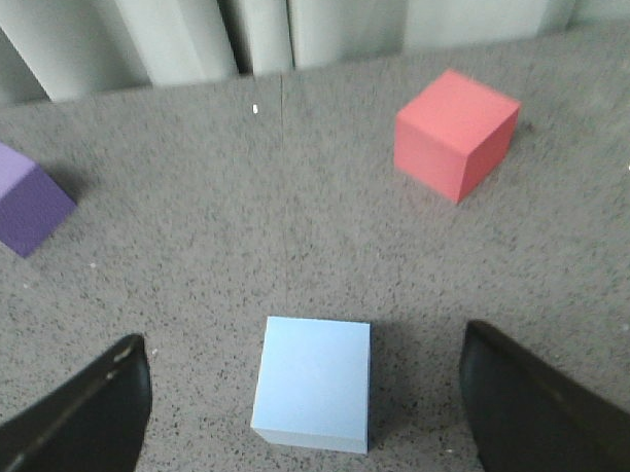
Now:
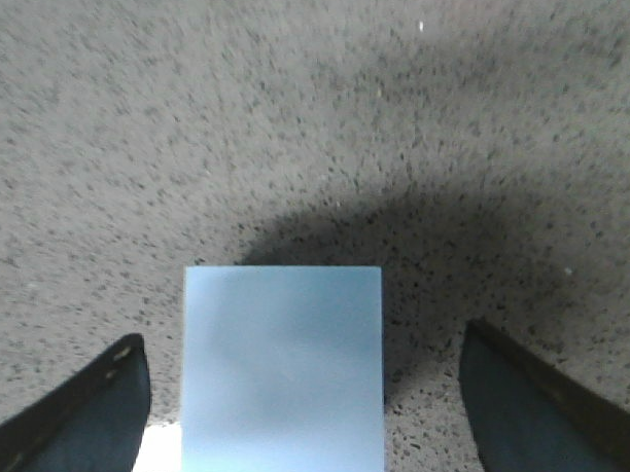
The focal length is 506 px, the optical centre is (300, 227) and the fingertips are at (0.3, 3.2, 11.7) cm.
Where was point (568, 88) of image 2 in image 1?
[486, 261]
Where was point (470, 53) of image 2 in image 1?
[430, 238]
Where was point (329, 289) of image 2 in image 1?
[342, 333]
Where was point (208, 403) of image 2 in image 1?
[271, 389]
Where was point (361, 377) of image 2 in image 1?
[357, 379]
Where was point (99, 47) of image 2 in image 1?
[221, 219]
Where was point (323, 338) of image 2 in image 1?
[337, 358]
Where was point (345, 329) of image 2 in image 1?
[349, 354]
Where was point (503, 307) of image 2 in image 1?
[449, 384]
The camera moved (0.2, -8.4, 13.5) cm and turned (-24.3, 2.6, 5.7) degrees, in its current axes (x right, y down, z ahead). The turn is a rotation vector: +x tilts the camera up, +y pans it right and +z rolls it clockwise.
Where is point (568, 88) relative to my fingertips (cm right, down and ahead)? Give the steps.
In image 1: (486, 261)
Lens distortion: small
With the camera's turn undone = (486, 261) rotated by (24.3, -2.6, -5.7) degrees = (464, 20)
Parallax in x = 464 − 568 = -104 px
Pixels from centre = 464 − 300 = 164 px
Depth = (focal length × move right − pixels from centre × move ahead) / parallax = (506 × 0.2 − 164 × 13.5) / (-104) = (101.2 − 2214) / (-104) = -2112.8 / (-104) = 20.3 cm
Right of the camera ≈ 10.6 cm
Down from the camera ≈ -5.5 cm
Offset = (right, down, depth) − fingertips = (10.6, -5.5, 20.3) − (0.3, 3.2, 11.7) = (10.3, -8.7, 8.6) cm
Is that point where the fingertips would close? no
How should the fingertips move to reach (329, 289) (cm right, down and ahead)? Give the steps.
In image 1: (342, 333)
Lens distortion: small
With the camera's turn undone = (342, 333) rotated by (24.3, -2.6, -5.7) degrees = (318, 112)
Parallax in y = 112 − 289 = -177 px
Pixels from centre = 112 − 227 = -115 px
Depth = (focal length × move down − pixels from centre × move ahead) / parallax = (506 × (-8.4) − (-115) × 13.5) / (-177) = (-4250.4 − (-1552.5)) / (-177) = -2697.9 / (-177) = 15.2 cm
Right of the camera = (x − centre x) × depth / focal length = (329 − 300) × 15.2 / 506 = 0.9 cm
Down from the camera = (y − centre y) × depth / focal length = (289 − 227) × 15.2 / 506 = 1.9 cm
Offset = (right, down, depth) − fingertips = (0.9, 1.9, 15.2) − (0.3, 3.2, 11.7) = (0.6, -1.3, 3.5) cm
Is that point where the fingertips would close? no
